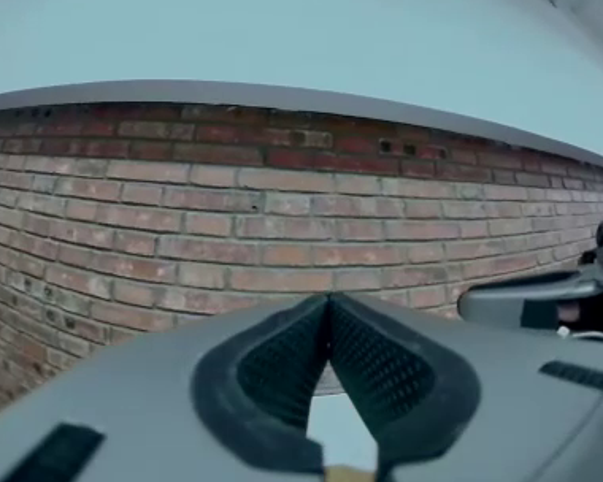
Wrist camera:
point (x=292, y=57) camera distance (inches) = 17
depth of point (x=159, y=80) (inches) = 16
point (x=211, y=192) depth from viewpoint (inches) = 21
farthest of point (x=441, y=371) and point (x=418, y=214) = point (x=418, y=214)
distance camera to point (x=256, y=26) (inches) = 16
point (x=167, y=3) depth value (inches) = 16
